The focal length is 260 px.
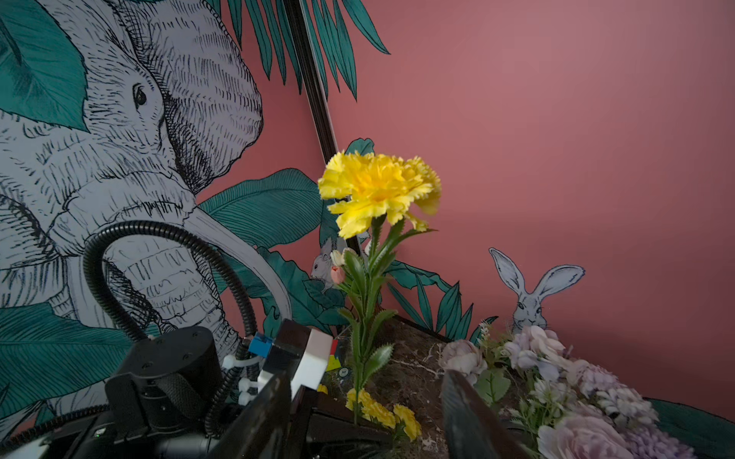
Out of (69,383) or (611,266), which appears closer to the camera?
(611,266)

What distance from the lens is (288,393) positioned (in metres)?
0.09

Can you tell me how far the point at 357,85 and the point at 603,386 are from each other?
68.5cm

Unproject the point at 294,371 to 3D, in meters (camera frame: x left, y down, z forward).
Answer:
(0.053, 0.096, 0.195)

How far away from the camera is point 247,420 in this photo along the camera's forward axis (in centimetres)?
6.8

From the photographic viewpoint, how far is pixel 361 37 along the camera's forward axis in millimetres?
597

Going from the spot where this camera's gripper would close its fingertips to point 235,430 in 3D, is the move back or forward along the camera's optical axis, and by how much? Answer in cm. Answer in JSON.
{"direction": "back", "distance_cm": 3.0}

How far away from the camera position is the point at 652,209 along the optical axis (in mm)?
380

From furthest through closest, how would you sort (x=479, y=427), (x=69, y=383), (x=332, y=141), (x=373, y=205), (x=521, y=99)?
(x=332, y=141) > (x=69, y=383) > (x=521, y=99) > (x=373, y=205) > (x=479, y=427)

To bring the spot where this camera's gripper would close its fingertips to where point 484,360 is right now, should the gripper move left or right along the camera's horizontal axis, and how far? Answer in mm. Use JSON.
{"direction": "right", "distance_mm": 156}

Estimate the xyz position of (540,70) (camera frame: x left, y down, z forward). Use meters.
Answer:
(-0.280, -0.245, 0.407)

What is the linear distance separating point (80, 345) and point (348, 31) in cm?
82.5

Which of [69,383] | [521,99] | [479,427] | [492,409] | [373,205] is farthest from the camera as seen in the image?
[69,383]

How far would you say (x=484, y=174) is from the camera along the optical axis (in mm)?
526

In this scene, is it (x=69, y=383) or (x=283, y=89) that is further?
(x=283, y=89)

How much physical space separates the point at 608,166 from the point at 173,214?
2.633 ft

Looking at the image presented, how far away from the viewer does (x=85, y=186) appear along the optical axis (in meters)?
0.46

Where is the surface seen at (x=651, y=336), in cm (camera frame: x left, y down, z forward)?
(-49.0, 15.9, 43.6)

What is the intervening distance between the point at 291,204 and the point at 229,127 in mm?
230

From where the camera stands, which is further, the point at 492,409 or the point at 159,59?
the point at 159,59

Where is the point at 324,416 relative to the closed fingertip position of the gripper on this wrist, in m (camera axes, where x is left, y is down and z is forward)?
(0.037, 0.101, 0.136)

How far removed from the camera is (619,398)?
0.25 metres

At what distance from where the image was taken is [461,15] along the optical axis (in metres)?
0.45

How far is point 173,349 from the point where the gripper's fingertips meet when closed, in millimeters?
207

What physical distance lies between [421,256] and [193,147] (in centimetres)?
60.8

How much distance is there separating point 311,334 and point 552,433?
0.23 meters

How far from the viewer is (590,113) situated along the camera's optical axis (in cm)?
38.6
